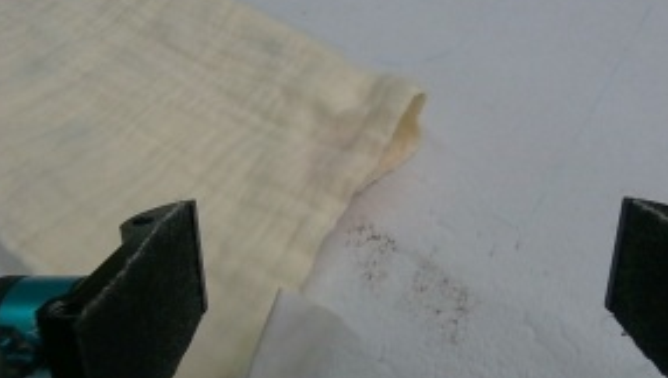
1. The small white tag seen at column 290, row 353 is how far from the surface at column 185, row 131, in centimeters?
10.1 centimeters.
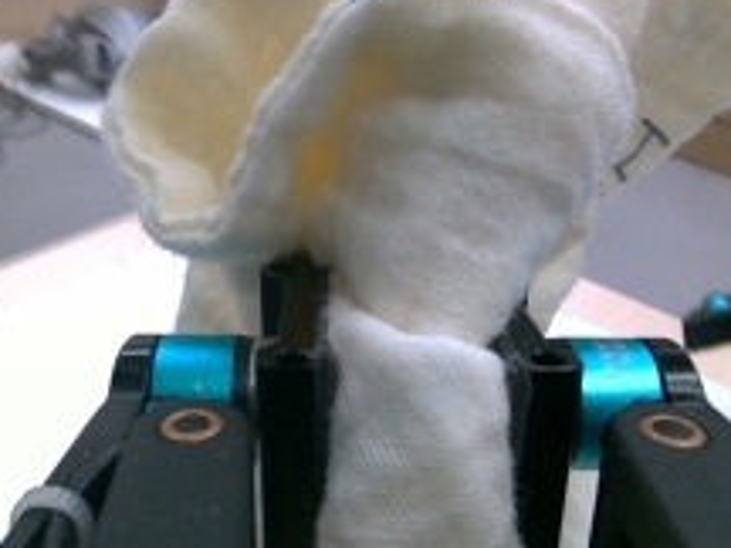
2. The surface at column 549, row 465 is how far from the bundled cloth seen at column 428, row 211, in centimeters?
3.2 centimeters.
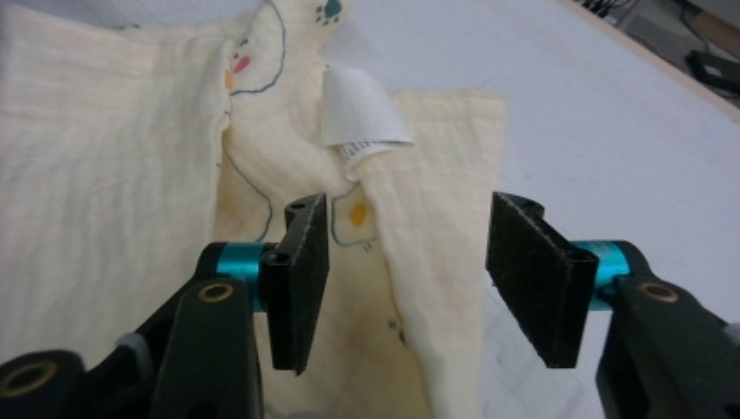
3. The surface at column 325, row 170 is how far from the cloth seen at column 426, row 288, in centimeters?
6.0 centimeters.
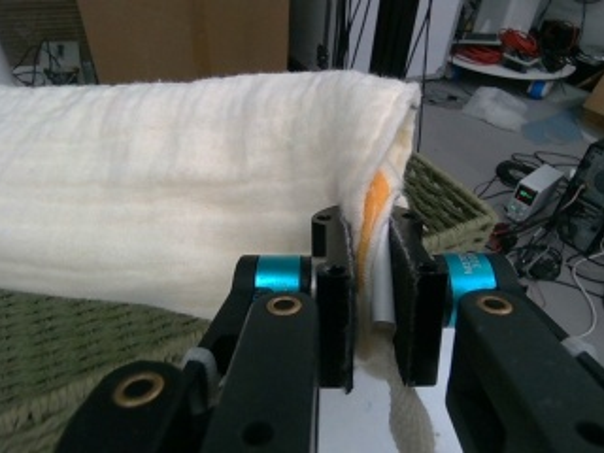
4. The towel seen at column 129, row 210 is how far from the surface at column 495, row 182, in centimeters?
178.8 centimeters.
